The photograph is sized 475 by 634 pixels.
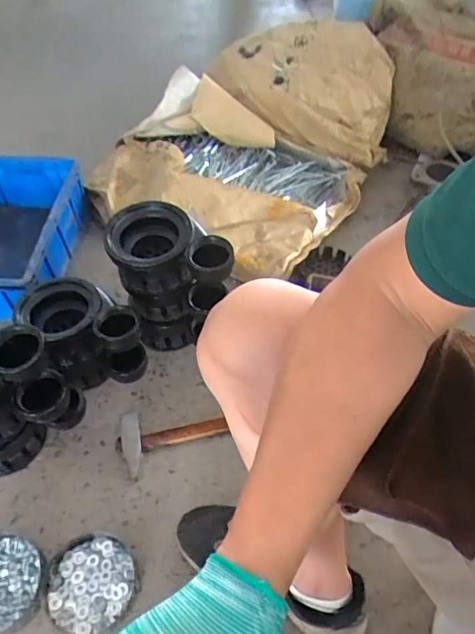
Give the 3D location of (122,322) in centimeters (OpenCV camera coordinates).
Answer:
(-18.8, 0.8, 77.6)

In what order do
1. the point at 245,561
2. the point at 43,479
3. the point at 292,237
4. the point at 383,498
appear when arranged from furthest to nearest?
the point at 292,237, the point at 43,479, the point at 383,498, the point at 245,561

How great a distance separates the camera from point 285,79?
4.008 ft

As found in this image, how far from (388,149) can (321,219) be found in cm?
37.9

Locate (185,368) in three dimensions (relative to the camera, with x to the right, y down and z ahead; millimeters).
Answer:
(-102, 101, 937)

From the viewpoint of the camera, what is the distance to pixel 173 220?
815mm

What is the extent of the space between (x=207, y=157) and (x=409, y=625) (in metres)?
1.063

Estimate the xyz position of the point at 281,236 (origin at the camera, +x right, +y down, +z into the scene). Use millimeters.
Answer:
(97, -178, 1047)

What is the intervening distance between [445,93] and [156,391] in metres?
1.029

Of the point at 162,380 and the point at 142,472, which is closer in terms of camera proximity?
the point at 142,472

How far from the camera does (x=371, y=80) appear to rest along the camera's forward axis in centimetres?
122.1

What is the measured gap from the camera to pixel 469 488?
0.390 meters

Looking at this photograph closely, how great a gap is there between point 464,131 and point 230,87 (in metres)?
0.639

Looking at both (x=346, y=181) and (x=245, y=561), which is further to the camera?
(x=346, y=181)

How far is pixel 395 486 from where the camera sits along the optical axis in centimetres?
40.3

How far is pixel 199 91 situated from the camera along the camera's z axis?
1.205 m

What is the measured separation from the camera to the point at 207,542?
2.326 feet

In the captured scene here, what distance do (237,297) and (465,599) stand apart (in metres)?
0.345

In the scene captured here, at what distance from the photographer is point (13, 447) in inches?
30.07

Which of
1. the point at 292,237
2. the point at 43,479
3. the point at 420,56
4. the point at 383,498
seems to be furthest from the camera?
the point at 420,56

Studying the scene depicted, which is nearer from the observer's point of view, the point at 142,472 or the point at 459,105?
the point at 142,472

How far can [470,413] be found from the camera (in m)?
0.399

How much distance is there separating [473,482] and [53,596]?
1.995ft
